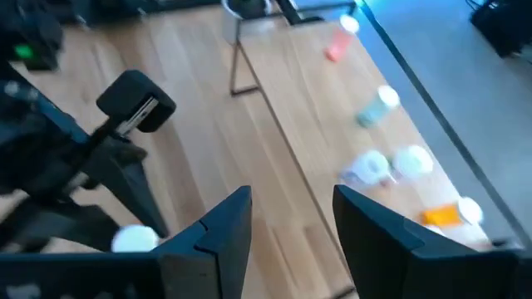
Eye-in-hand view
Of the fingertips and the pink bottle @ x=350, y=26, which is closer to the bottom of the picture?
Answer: the fingertips
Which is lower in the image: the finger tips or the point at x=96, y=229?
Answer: the point at x=96, y=229
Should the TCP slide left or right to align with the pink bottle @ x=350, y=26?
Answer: right
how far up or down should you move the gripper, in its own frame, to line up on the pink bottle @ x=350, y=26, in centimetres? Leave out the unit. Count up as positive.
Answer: 8.7
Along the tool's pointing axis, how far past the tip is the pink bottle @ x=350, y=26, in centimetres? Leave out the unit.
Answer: 30.4
